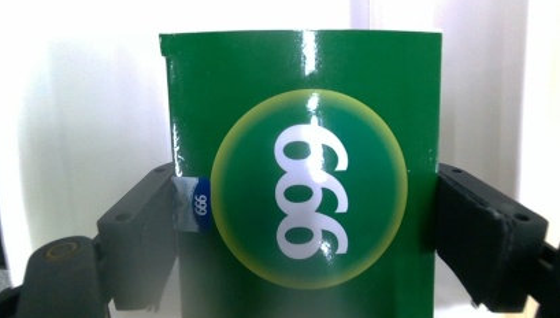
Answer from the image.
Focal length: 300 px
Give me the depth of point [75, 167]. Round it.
22 cm
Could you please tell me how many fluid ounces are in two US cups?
16 fluid ounces
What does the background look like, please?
Plain and whitish
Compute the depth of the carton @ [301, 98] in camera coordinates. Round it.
7 cm
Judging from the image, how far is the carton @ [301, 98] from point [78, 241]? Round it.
6 cm
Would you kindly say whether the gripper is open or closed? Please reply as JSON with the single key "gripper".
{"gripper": "open"}
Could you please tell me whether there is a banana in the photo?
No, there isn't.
